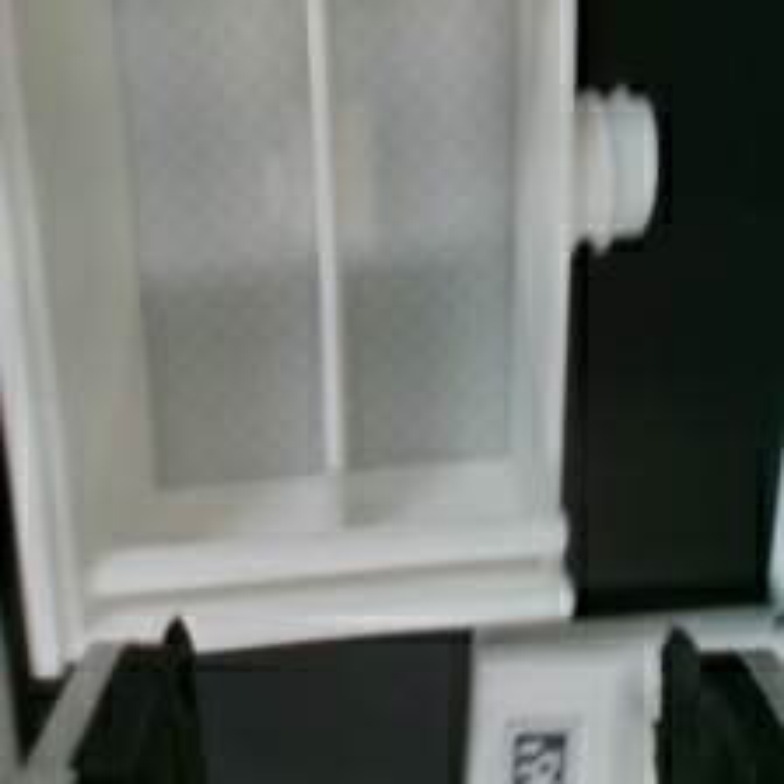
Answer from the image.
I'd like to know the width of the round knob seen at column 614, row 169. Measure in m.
About 0.02 m.

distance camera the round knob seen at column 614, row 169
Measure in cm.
About 15 cm.

